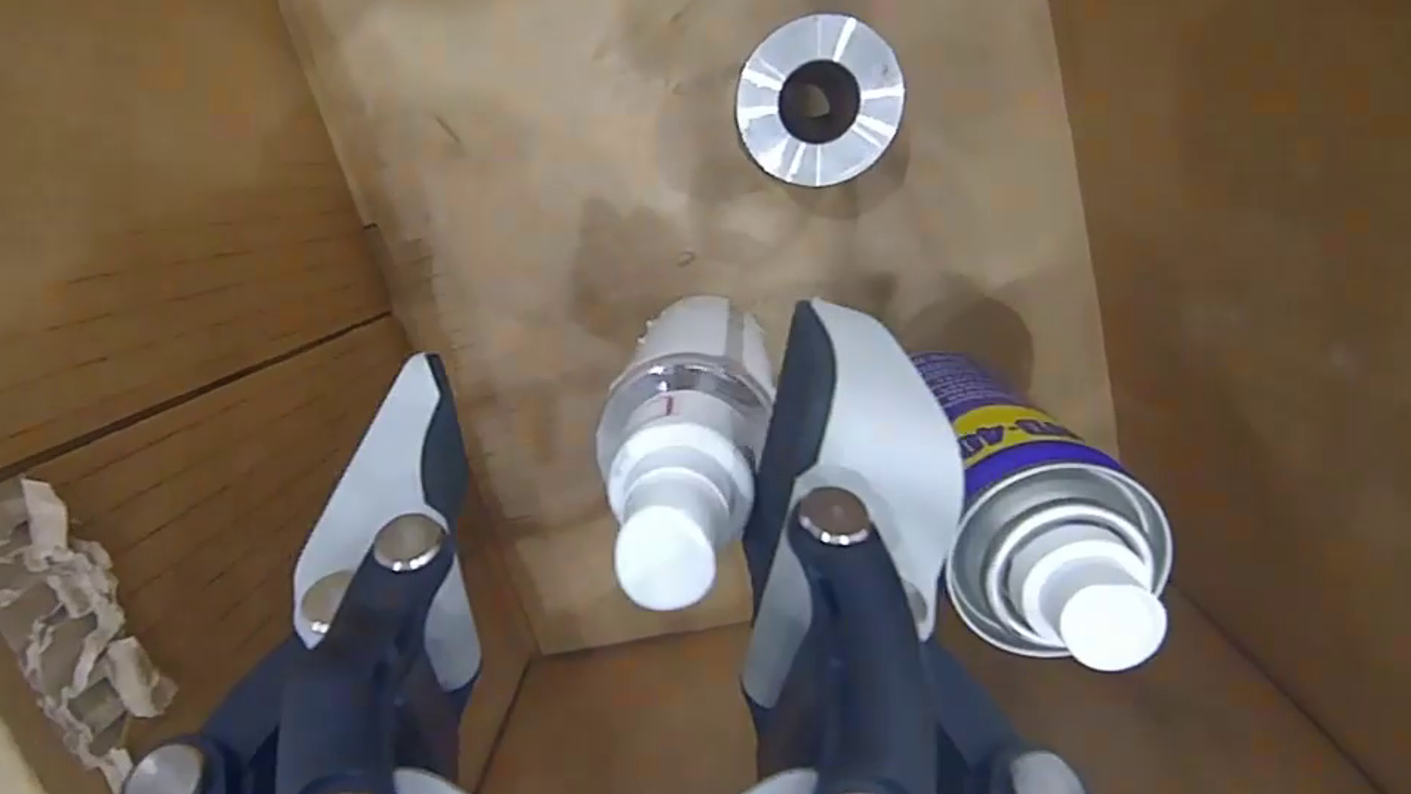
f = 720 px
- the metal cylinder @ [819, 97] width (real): 3.9 cm.
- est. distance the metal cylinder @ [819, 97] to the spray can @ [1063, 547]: 11.0 cm.
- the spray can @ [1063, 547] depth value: 12.9 cm.
